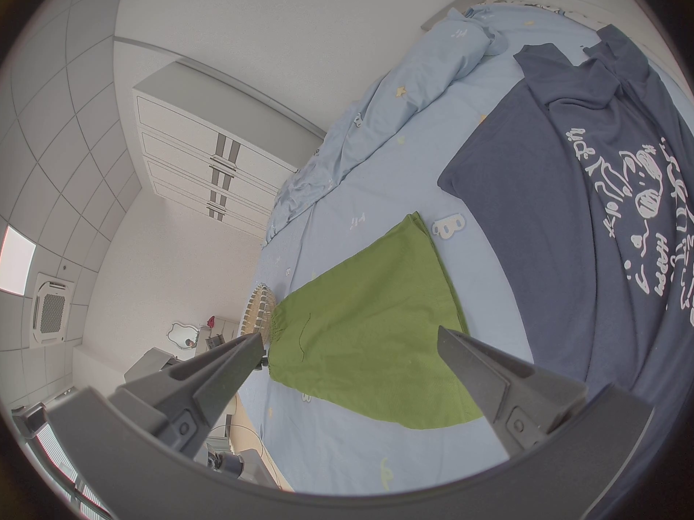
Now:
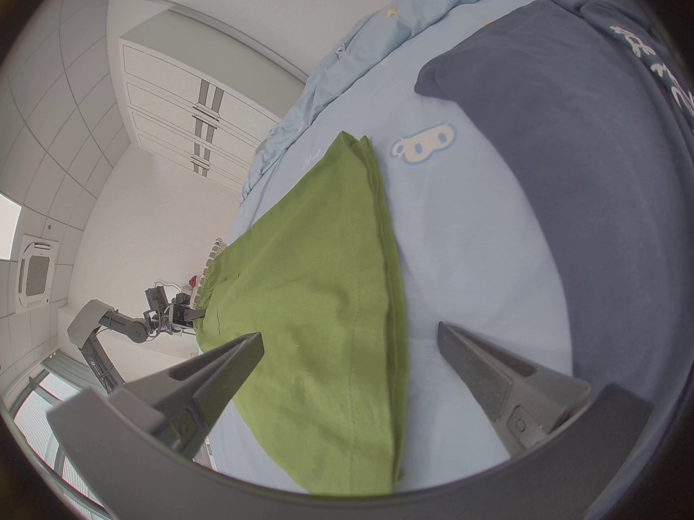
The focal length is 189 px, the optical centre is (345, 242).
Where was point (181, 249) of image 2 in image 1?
[199, 291]
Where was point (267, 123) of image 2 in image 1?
[284, 172]
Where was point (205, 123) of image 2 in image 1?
[222, 173]
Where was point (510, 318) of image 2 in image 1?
[496, 307]
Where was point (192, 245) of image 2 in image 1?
[210, 287]
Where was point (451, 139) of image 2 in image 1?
[463, 224]
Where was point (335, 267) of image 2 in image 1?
[413, 299]
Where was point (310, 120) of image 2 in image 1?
[338, 180]
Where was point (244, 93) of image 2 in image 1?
[259, 145]
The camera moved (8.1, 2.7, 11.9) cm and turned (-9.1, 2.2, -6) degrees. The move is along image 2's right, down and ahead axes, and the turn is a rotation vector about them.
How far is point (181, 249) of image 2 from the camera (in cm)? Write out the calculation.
Same point in image 1: (199, 291)
Lens distortion: too large to triangulate
Estimated depth ≈ 249.1 cm
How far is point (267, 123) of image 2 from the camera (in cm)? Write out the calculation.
Same point in image 1: (284, 172)
Lens distortion: too large to triangulate
Estimated depth ≈ 115.4 cm
